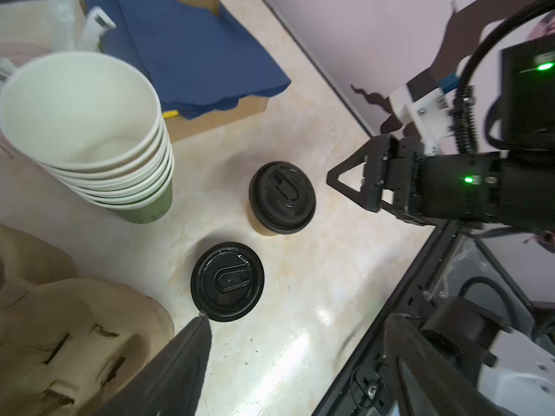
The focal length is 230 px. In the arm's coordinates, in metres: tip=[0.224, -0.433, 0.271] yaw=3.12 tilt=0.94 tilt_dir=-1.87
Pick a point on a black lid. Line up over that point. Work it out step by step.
Black lid: at (228, 273)
Going straight down, the gripper lands at: (231, 317)
Error right in the picture ≈ -0.008 m
Error up in the picture ≈ 0.050 m
Picture right, in the arm's axes = (cos(yaw), sin(yaw)) = (cos(3.12), sin(3.12)) = (-1.000, 0.022)
Picture up, in the arm's axes = (-sin(yaw), cos(yaw)) = (-0.022, -1.000)
Move = error right · picture right + error up · picture up = -0.008 · (-1.000, 0.022) + 0.050 · (-0.022, -1.000) = (0.007, -0.050) m
New position = tip + move = (0.224, -0.433) + (0.007, -0.050) = (0.231, -0.483) m
Distance to move = √(0.007² + (-0.050)²) = 0.050 m
Lined up to begin with (within 0.02 m)? 0.050 ≥ 0.02, so no
